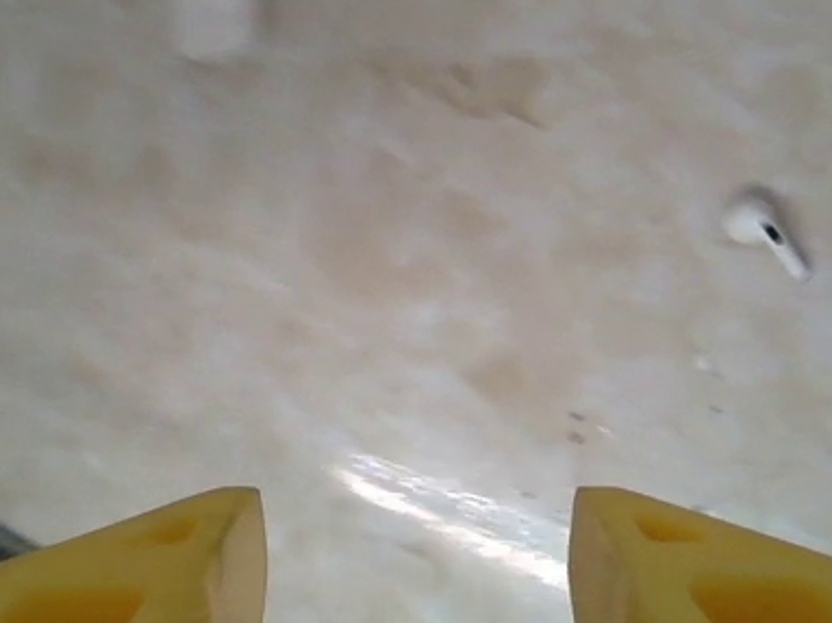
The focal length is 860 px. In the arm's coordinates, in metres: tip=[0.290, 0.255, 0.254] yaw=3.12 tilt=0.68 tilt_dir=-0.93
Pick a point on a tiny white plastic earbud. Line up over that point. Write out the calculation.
Tiny white plastic earbud: at (752, 220)
Going straight down, the gripper lands at: (707, 342)
Gap right in the picture ≈ 0.016 m
Gap up in the picture ≈ 0.043 m
Picture right, in the arm's axes = (cos(yaw), sin(yaw)) = (cos(3.12), sin(3.12)) = (-1.000, 0.022)
Picture up, in the arm's axes = (-sin(yaw), cos(yaw)) = (-0.022, -1.000)
Move = gap right * picture right + gap up * picture up = 0.016 * (-1.000, 0.022) + 0.043 * (-0.022, -1.000) = (-0.017, -0.043) m
Goal = tip + move = (0.290, 0.255) + (-0.017, -0.043) = (0.273, 0.212) m
Distance to move = sqrt((-0.017)^2 + (-0.043)^2) = 0.046 m
Lined up before the move (within 0.02 m)? 0.046 >= 0.02, so no
